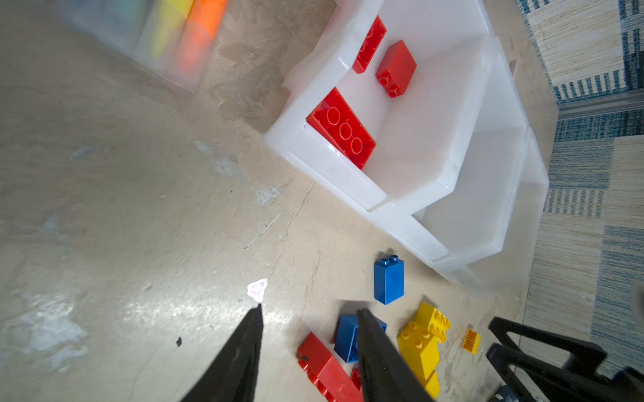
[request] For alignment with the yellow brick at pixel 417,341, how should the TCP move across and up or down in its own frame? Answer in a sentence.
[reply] Move the gripper 13 centimetres to the right and 18 centimetres down.
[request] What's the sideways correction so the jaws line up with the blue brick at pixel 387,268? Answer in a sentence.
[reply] It's 9 centimetres to the right.
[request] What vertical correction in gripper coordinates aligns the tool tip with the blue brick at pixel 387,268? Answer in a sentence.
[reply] For the arm to point straight at the blue brick at pixel 387,268, its up/down shift in gripper coordinates is 8 centimetres down.
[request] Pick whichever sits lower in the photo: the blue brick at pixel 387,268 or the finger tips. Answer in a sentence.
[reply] In the photo, the finger tips appear lower than the blue brick at pixel 387,268.
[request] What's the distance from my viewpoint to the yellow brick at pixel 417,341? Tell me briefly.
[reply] Close to 26 centimetres.
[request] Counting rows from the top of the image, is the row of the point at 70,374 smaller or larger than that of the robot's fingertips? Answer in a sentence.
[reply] The row number is larger for the point at 70,374.
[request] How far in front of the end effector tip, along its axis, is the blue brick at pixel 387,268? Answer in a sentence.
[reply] It's 12 centimetres.
